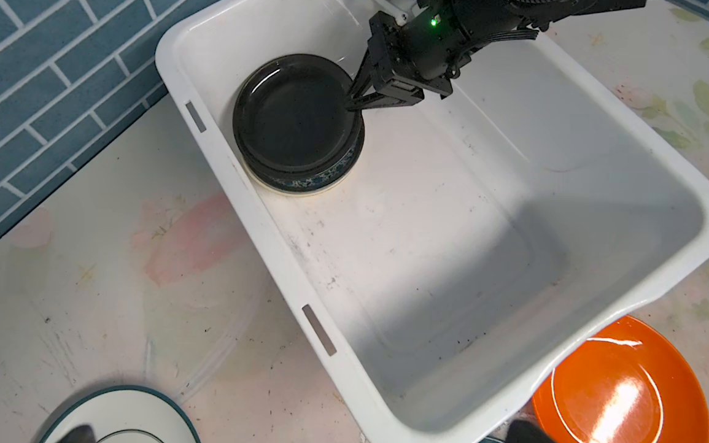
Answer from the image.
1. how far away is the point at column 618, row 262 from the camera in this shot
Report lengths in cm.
39.7 cm.
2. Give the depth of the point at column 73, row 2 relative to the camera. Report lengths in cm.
37.3 cm.
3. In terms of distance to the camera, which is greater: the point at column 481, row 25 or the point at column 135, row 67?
The point at column 135, row 67.
